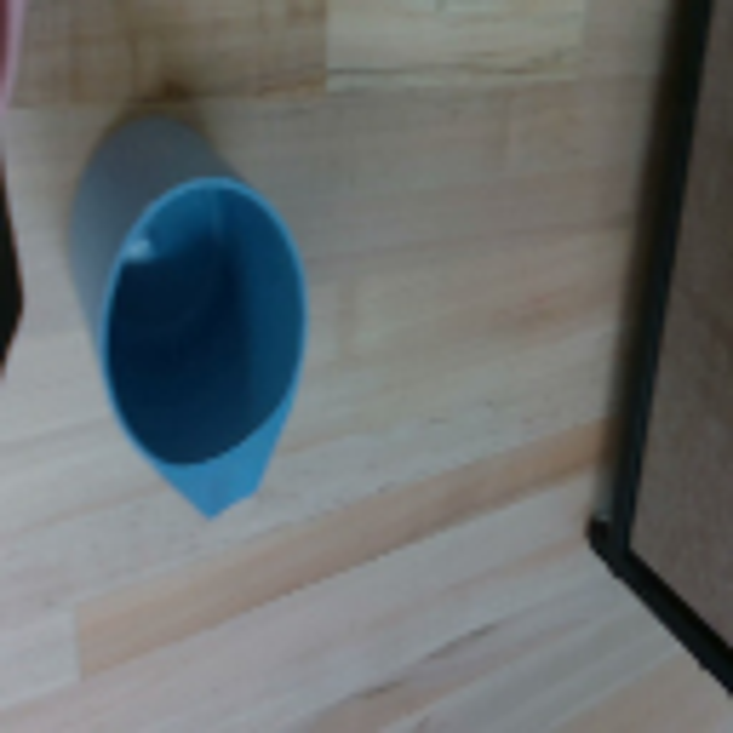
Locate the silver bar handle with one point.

I don't see a silver bar handle.

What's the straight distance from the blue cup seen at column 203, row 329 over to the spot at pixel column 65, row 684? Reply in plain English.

It's about 16 cm.

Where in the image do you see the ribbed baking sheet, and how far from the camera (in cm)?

The camera can't see the ribbed baking sheet from here.

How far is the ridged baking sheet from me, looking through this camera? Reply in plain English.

The camera can't see the ridged baking sheet from here.

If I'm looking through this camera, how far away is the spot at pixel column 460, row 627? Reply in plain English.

Approximately 50 cm.

